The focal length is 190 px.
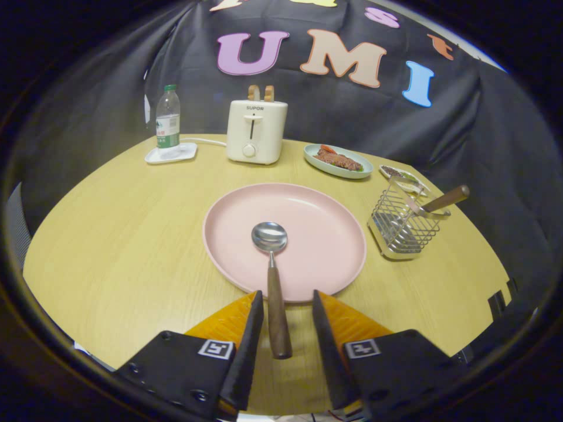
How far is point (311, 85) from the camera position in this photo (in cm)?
62.7

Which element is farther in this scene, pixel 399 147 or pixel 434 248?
pixel 399 147

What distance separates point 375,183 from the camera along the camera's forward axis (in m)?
0.484

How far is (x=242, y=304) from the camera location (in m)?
0.119

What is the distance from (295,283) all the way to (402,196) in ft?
0.616

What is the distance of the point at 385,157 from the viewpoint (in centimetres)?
80.3

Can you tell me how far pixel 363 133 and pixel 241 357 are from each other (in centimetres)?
92.3

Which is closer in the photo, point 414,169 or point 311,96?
point 311,96

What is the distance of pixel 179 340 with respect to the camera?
6.1cm

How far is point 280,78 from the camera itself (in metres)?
0.609

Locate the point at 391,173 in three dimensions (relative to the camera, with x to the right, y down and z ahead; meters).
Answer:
(0.353, -0.143, 0.539)

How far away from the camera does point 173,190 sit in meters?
0.316

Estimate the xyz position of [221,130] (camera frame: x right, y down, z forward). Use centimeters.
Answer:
(-27.1, -41.4, 76.6)

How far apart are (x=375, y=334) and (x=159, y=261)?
0.232 m

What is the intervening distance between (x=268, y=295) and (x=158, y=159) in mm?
462

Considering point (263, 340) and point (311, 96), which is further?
point (311, 96)

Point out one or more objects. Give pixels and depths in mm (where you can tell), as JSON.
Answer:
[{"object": "small white tray", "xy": [171, 154], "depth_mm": 420}, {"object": "wooden-handled utensil", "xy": [441, 202], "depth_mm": 153}, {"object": "clear water bottle", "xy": [168, 119]}, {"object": "white toaster", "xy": [257, 132], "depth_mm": 381}, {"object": "wire cutlery holder", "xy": [403, 225]}, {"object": "round wooden table", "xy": [118, 246]}]

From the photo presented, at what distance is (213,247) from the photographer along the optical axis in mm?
205
